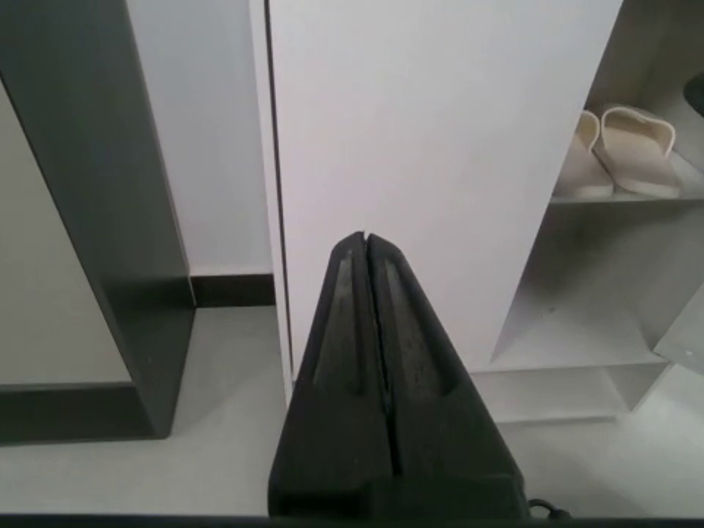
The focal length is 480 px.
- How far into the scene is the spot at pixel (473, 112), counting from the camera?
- Estimated at 35.8 cm.
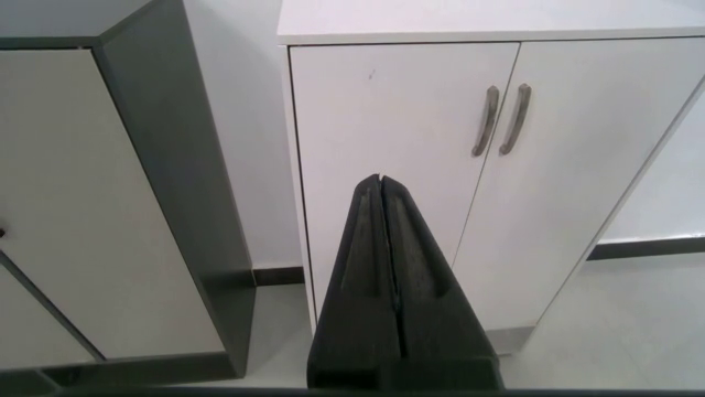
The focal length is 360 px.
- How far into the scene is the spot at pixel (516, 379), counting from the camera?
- Estimated at 82.0 cm.
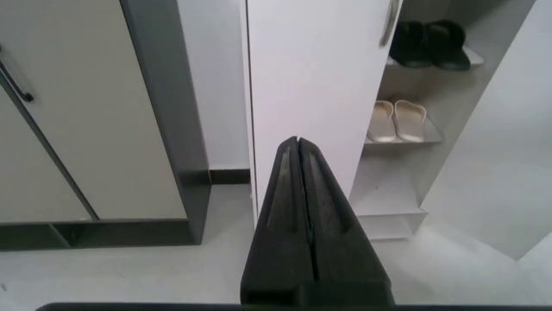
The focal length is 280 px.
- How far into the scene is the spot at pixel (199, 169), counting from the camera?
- Estimated at 84.1 cm.
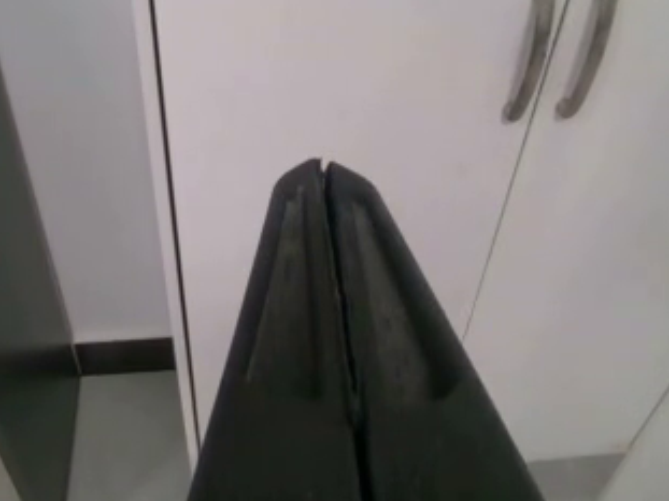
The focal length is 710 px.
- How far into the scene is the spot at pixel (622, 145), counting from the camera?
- Estimated at 49.3 cm.
